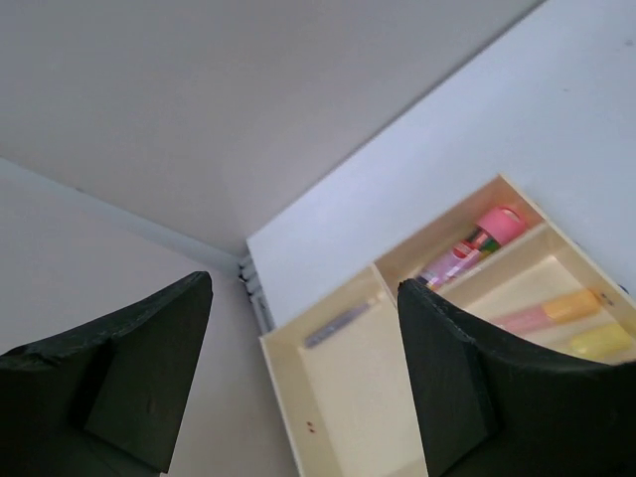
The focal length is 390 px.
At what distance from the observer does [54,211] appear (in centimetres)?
43.6

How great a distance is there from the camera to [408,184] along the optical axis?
0.544 meters

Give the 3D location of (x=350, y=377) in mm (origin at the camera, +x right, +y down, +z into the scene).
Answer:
(39, 163, 471)

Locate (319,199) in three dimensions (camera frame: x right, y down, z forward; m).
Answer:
(0.002, -0.068, 0.624)

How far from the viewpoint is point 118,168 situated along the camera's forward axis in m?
0.496

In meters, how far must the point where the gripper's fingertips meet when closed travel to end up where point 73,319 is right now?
0.320

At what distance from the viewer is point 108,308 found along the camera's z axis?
0.411 m

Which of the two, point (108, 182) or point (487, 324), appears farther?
point (108, 182)

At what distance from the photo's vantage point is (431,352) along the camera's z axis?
10.5 centimetres

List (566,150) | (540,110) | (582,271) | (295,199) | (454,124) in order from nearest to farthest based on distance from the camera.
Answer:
1. (582,271)
2. (566,150)
3. (540,110)
4. (454,124)
5. (295,199)

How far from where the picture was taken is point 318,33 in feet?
1.528

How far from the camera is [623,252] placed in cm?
37.8

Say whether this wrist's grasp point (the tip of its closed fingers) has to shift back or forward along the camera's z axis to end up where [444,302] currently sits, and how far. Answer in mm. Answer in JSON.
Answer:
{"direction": "back", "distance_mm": 34}

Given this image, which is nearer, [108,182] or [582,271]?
[582,271]

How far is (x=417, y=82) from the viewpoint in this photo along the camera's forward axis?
22.56 inches

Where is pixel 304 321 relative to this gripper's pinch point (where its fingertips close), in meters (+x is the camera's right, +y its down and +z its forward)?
(-0.011, 0.081, 0.332)

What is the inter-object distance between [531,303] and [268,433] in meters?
0.344

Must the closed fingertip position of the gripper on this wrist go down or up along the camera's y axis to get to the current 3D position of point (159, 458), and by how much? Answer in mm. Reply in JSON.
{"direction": "down", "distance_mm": 43}

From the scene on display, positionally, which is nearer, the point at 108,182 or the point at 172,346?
the point at 172,346

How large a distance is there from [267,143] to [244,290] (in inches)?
10.01

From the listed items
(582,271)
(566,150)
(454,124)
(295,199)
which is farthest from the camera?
(295,199)

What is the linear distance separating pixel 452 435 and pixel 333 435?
0.406 m

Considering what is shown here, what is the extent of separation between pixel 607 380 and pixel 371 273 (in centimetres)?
41.1

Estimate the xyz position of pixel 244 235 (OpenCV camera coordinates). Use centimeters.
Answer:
(-12.5, -1.2, 66.9)

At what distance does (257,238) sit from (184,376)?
54.4 centimetres

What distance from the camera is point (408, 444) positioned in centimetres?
40.7

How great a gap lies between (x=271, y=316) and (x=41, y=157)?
36.0 centimetres
